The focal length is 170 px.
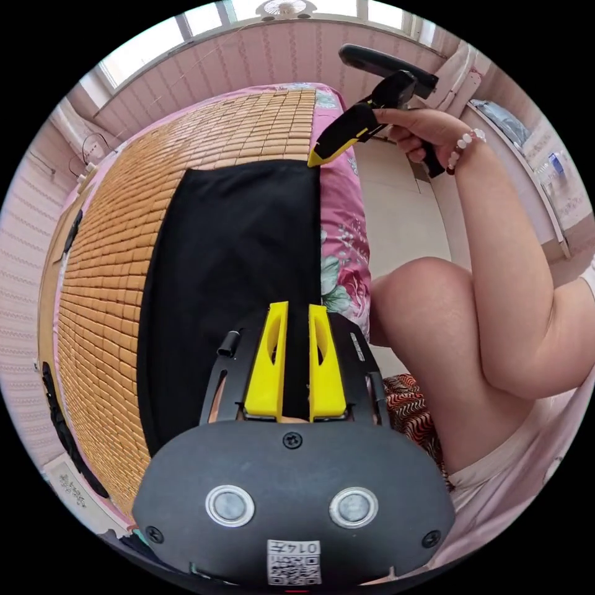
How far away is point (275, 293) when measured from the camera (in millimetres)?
199

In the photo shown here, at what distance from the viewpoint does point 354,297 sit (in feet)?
0.684

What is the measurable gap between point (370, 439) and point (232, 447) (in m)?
0.045

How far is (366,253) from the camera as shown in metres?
0.234

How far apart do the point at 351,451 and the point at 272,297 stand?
173 millimetres

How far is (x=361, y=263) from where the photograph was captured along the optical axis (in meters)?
0.221

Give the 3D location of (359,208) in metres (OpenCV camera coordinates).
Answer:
(0.095, -0.151, 0.244)

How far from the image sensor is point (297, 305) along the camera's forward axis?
0.188 metres

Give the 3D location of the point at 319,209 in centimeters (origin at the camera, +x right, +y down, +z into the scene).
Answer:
(2.6, -12.6, 21.4)

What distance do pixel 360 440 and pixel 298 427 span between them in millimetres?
21

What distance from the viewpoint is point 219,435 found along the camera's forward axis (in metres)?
0.045

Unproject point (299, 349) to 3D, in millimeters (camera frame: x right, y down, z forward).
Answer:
(0, 46, 177)

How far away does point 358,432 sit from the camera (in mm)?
47

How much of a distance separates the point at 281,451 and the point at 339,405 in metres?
0.029

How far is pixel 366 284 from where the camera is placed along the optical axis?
0.720 feet

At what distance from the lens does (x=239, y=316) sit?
0.196 meters
